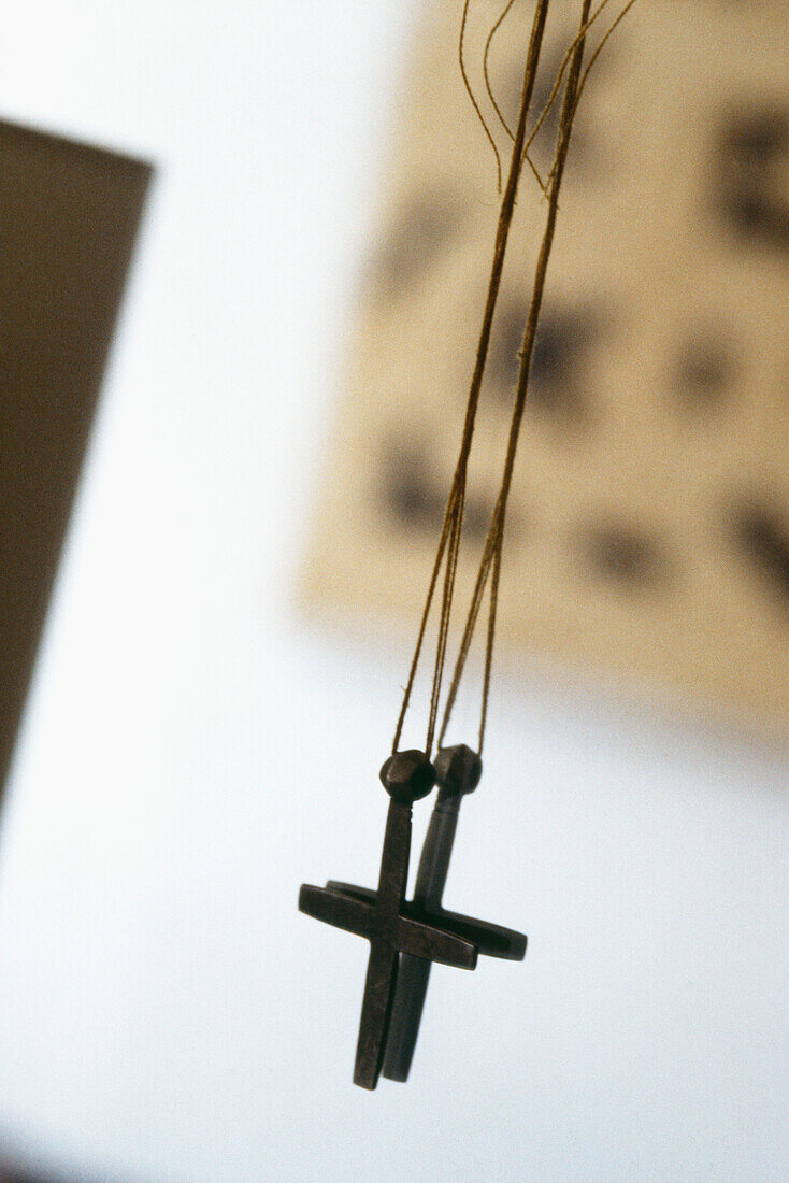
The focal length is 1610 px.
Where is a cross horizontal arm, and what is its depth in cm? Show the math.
Pixel: (452, 924)
Edge pixels: (327, 884), (526, 950)
Size in the image = √((526 − 327)² + (950 − 884)²) = 210 px
Physical size ≈ 2.7 cm
Distance = focal length × physical size / size in the image = 1610 × 2.7 / 210 = 20.7 cm
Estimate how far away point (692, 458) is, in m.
0.289
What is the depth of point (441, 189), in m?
0.307
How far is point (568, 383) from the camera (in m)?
0.295
